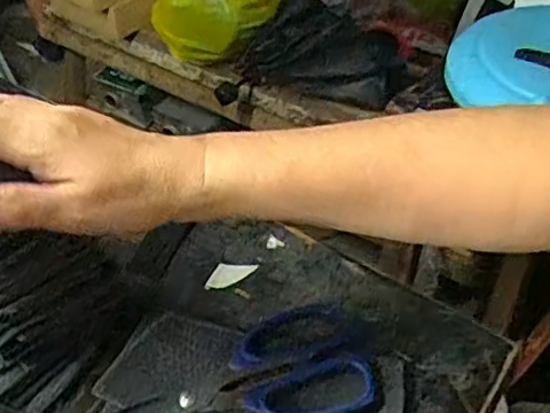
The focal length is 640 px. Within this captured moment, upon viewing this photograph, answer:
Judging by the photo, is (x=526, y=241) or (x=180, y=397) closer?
(x=526, y=241)

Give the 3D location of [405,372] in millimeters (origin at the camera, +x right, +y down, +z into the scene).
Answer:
(81, 103, 413)

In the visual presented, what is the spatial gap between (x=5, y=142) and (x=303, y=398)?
0.223 meters

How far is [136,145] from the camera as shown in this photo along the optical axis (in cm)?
32.0

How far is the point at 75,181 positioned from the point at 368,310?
0.765 ft

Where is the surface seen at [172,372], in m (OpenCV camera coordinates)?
(-0.065, 0.104, 0.403)

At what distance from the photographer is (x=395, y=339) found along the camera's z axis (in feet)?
1.410

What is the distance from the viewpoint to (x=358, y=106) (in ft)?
3.403

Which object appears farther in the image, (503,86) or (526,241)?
(503,86)

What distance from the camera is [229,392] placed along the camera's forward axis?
0.391m

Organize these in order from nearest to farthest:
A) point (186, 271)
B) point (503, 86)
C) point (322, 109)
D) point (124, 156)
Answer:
point (124, 156), point (186, 271), point (503, 86), point (322, 109)

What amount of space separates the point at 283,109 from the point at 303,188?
831mm

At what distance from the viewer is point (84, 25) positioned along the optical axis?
4.384 feet

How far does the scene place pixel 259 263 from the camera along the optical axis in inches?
19.00

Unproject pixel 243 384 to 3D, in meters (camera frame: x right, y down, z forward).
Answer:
(-0.020, 0.108, 0.393)

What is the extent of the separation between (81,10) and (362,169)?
1136 millimetres

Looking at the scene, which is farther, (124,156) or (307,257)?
(307,257)

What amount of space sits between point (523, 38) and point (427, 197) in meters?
0.536

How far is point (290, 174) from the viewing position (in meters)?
0.320

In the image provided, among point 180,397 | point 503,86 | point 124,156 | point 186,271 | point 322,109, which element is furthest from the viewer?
point 322,109

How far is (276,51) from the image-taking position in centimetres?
108.8

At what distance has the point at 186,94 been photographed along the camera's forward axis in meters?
1.260

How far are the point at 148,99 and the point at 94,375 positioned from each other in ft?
3.599
